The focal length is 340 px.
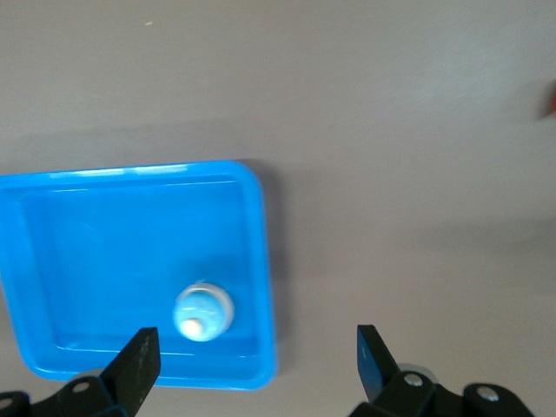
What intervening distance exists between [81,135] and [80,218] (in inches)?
3.84

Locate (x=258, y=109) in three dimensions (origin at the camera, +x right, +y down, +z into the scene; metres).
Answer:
(-0.022, -0.101, 0.340)

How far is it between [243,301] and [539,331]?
316 millimetres

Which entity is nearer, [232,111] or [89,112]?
[232,111]

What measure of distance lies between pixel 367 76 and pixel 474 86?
97 mm

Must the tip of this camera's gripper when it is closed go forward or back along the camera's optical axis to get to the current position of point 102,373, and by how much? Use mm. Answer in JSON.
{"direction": "back", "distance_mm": 50}

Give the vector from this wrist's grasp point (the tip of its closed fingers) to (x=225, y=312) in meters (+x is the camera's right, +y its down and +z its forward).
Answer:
(-0.050, 0.054, 0.208)

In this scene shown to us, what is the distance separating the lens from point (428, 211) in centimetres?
33.7

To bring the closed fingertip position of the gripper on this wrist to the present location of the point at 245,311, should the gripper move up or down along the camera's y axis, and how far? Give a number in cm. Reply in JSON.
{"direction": "down", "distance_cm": 5.8}

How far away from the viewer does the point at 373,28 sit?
0.308 metres

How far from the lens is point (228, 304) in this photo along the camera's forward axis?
0.380 metres

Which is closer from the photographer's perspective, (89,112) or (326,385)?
(89,112)

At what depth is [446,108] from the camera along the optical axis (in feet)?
1.030

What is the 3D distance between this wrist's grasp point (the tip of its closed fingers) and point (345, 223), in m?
0.210

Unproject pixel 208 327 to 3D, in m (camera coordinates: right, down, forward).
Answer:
(-0.076, 0.127, 0.360)

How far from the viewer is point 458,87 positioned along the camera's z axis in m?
0.308

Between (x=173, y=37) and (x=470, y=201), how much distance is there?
0.339m

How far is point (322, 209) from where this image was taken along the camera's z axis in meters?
0.353

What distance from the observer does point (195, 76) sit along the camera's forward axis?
34.2cm

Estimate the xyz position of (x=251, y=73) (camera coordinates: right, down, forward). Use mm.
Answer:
(-28, -136, 333)

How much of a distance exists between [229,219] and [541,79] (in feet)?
1.057

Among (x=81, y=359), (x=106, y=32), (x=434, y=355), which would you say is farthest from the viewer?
(x=81, y=359)

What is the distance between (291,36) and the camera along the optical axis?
320 millimetres

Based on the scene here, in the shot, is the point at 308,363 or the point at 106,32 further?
the point at 308,363

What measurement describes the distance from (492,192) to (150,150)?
13.91 inches

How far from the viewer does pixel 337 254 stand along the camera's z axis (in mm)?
362

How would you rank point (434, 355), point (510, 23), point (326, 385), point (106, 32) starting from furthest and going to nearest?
point (326, 385), point (434, 355), point (106, 32), point (510, 23)
